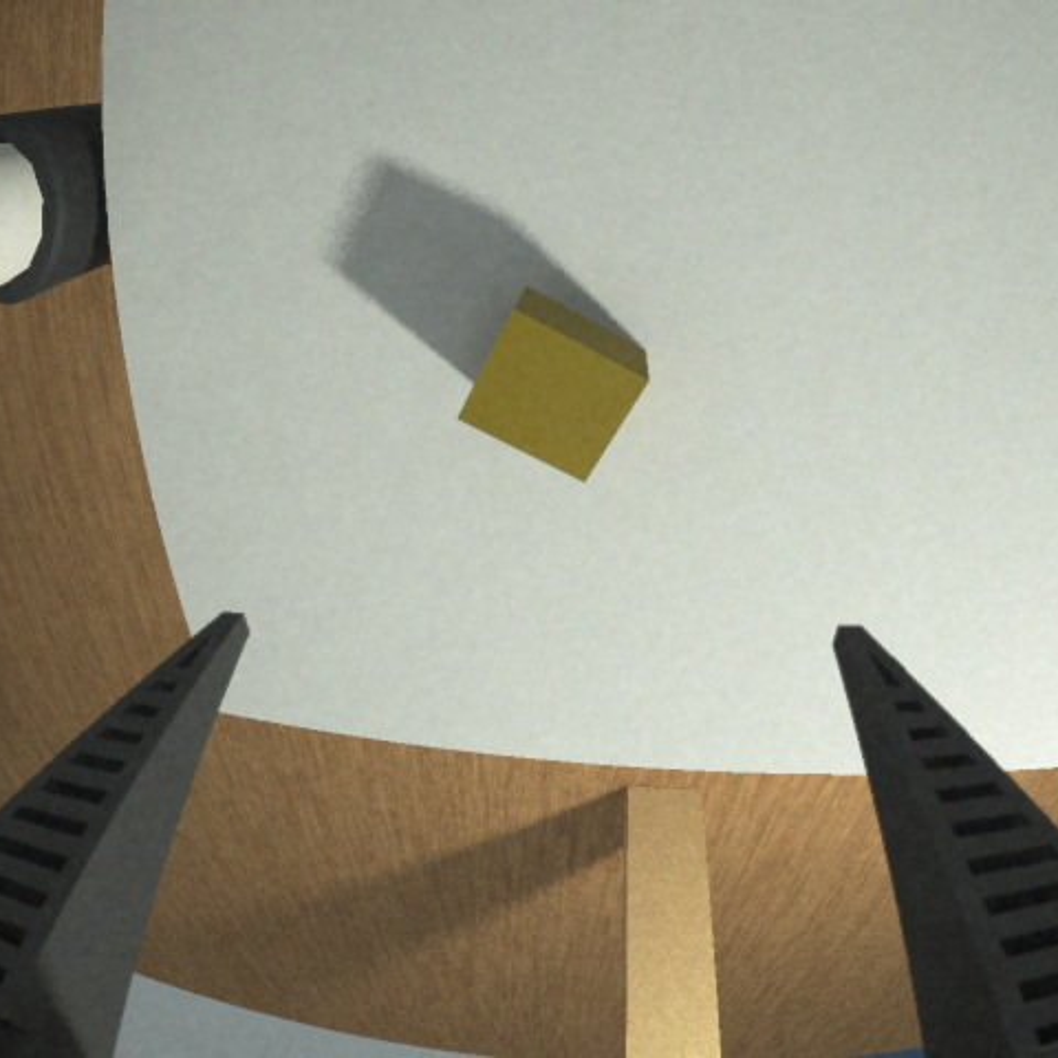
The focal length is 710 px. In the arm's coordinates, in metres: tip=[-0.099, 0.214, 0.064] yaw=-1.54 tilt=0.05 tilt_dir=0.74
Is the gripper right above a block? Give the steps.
Block: at (556, 386)
Spot straight below the gripper: (576, 366)
Offset right in the image ≈ -0.007 m
Offset up in the image ≈ -0.007 m
Image right, in the arm's axes = (cos(yaw), sin(yaw)) = (cos(-1.54), sin(-1.54)) = (0.031, -1.000)
Image up, in the arm's axes = (-sin(yaw), cos(yaw)) = (1.000, 0.031)
Move = offset right × image right + offset up × image up = -0.007 × (0.031, -1.000) + (-0.007) × (1.000, 0.031) = (-0.007, 0.007) m
Target = tip + move = (-0.099, 0.214) + (-0.007, 0.007) = (-0.106, 0.221) m
Distance to move = √((-0.007)² + 0.007²) = 0.010 m
Lined up (within 0.02 m)? 0.010 < 0.02, so yes
